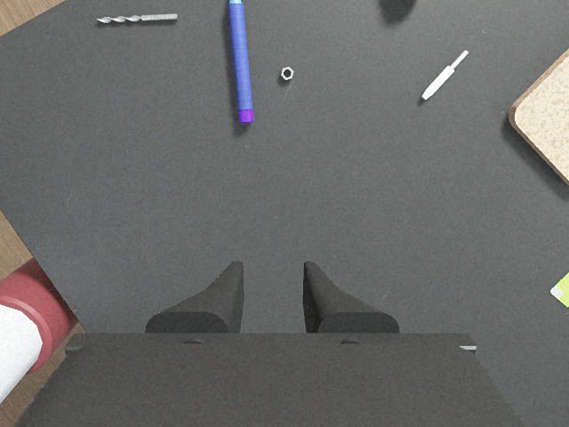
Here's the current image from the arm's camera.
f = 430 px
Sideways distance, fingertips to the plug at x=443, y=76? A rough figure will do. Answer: Right by 14 cm.
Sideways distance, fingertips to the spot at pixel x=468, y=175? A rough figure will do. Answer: Right by 18 cm.
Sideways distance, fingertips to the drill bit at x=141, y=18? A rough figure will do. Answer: Left by 11 cm.
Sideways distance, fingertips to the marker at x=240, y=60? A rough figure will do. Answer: Left by 3 cm.
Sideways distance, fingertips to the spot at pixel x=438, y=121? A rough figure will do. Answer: Right by 15 cm.
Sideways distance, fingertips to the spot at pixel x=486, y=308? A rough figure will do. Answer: Right by 21 cm.
